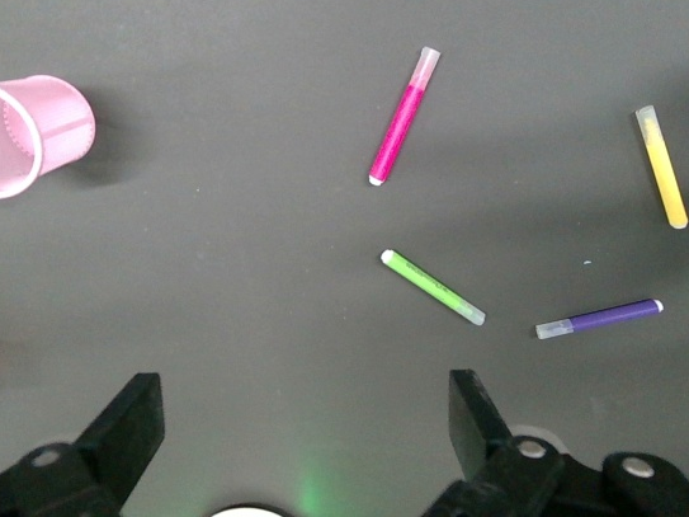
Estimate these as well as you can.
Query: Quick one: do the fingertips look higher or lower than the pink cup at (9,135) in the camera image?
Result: lower
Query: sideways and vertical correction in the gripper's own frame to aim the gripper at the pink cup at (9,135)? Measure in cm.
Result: left by 29.9 centimetres and up by 11.3 centimetres
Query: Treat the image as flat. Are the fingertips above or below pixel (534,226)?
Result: below
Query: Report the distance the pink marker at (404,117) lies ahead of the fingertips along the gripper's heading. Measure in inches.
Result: 11.8 inches
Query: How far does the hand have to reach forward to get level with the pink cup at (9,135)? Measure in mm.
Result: 303 millimetres
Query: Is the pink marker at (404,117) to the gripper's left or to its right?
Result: right
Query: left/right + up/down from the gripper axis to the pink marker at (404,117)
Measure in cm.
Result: right by 6.9 centimetres and up by 12.8 centimetres
